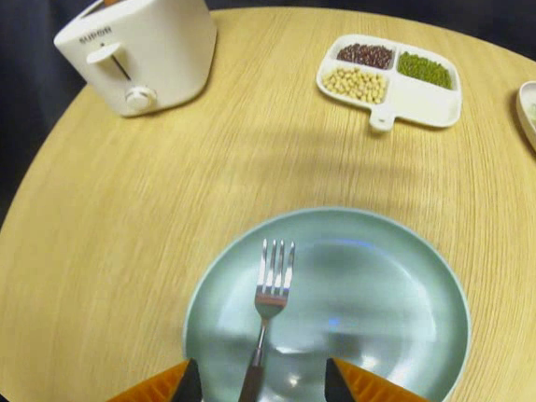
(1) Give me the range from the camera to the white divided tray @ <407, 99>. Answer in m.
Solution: 0.271 m
